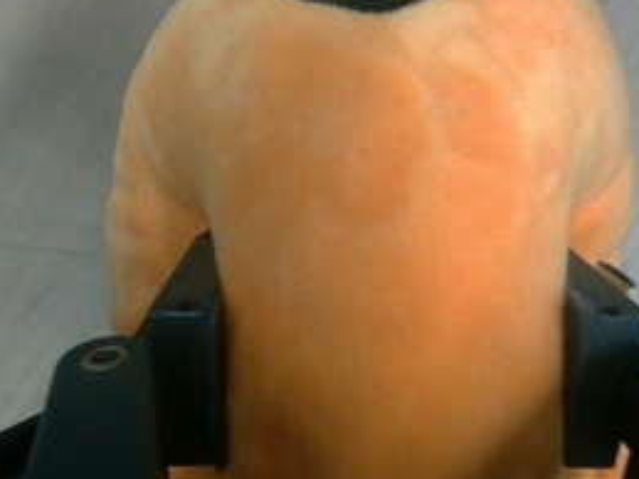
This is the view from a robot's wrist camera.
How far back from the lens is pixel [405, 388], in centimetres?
7.5 cm
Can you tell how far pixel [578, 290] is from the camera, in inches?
3.2 in
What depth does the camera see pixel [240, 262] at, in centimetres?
8.4 cm
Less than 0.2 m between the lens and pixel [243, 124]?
yep
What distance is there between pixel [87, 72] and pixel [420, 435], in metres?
0.186 m
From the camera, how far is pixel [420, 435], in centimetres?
7.5 cm
